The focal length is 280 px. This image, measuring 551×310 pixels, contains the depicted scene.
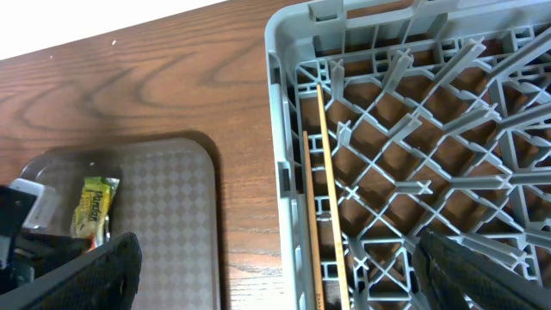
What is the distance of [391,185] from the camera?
0.296 meters

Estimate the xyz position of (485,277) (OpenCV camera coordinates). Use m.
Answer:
(0.050, 0.029, 0.065)

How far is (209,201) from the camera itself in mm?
337

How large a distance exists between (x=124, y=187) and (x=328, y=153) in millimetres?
268

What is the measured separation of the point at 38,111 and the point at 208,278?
0.362 m

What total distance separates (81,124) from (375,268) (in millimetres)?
427

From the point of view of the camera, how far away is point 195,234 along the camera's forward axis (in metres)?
0.337

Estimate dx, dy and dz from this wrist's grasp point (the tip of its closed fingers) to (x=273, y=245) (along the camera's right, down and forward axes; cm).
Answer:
(0.1, 7.0, 22.3)

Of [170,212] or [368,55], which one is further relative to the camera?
[170,212]

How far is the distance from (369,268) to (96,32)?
0.482 metres

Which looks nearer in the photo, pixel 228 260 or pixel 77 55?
pixel 228 260

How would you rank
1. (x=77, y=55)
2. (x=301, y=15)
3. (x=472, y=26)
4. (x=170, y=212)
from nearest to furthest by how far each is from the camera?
(x=301, y=15)
(x=472, y=26)
(x=170, y=212)
(x=77, y=55)

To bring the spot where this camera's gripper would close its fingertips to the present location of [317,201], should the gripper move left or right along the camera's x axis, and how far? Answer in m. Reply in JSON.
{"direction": "right", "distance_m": 0.048}

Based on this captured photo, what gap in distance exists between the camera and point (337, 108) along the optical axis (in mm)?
316

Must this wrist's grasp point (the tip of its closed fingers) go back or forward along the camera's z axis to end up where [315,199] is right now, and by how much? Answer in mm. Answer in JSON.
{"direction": "forward", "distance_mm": 206}

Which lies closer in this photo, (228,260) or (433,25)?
(433,25)

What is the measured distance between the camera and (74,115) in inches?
15.87

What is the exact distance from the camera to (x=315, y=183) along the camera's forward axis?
30.9 centimetres

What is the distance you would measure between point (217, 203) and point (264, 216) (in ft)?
0.200

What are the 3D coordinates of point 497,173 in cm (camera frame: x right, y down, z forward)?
(22.0, 1.9, 27.1)

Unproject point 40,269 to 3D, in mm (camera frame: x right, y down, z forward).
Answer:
(-218, 109, 259)

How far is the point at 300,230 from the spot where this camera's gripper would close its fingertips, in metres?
0.160

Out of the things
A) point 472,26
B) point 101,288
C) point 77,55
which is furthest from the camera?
point 77,55

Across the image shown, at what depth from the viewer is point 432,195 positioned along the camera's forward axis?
285 millimetres

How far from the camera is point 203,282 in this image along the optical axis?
327 mm

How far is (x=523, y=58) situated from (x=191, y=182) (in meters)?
0.360

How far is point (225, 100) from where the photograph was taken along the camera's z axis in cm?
35.5
